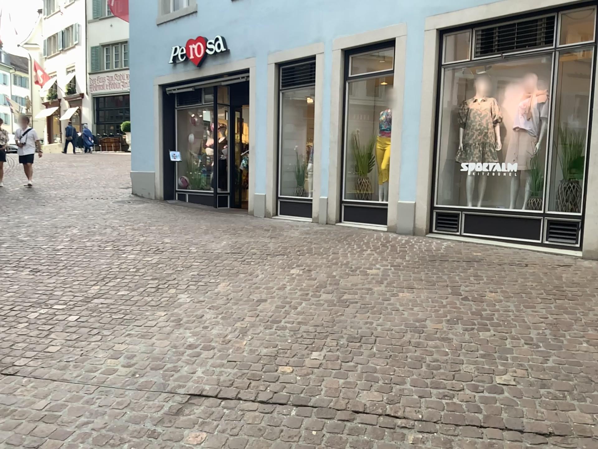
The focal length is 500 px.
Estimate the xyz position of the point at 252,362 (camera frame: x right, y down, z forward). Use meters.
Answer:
(-0.26, 0.87, 3.16)

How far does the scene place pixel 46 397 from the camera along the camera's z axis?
2.85 metres

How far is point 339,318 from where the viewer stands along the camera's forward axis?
12.6 feet

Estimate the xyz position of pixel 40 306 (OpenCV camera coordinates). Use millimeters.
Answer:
(-2198, 705, 4316)

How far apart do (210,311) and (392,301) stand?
4.91 feet

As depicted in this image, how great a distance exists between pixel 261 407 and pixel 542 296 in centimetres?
269

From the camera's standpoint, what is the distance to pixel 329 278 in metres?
4.81

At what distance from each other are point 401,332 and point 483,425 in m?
1.12

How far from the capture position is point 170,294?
447 centimetres

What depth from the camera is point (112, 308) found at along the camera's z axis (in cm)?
417

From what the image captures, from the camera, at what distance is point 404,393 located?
2.75 metres

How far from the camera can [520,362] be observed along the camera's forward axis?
9.98 feet

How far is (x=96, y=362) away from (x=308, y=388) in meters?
1.43

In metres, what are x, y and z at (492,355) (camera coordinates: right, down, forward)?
(1.25, 0.82, 3.14)

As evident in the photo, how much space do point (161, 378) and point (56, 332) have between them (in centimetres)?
126

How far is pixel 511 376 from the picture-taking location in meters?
2.88

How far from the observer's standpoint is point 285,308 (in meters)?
4.06

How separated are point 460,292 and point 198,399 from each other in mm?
2522
